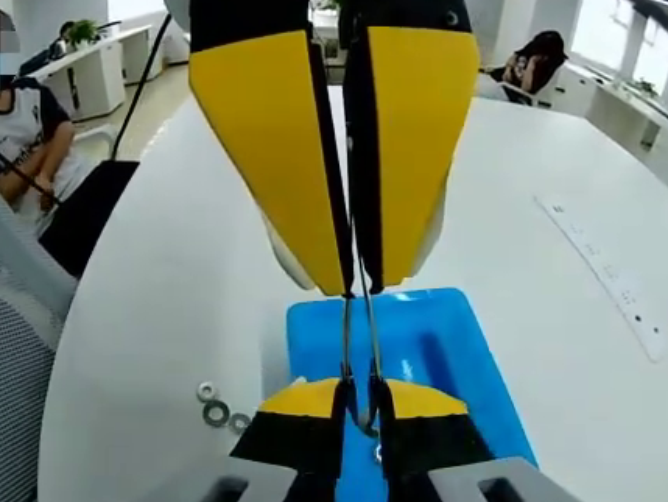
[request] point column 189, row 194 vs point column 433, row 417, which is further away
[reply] point column 189, row 194
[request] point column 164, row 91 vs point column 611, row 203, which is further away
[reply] point column 164, row 91
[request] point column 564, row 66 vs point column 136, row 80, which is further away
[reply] point column 136, row 80
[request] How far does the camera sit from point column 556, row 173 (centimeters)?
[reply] 46.8 centimeters
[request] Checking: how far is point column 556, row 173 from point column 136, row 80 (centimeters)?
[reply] 429.5 centimeters
